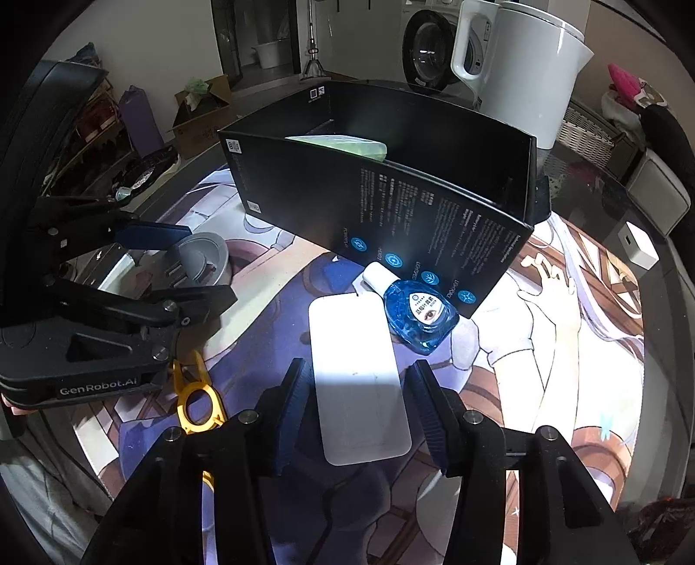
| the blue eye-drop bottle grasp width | 0.027 metres. |
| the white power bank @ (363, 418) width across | 0.038 metres. |
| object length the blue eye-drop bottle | 0.054 metres. |
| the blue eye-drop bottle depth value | 0.124 metres. |
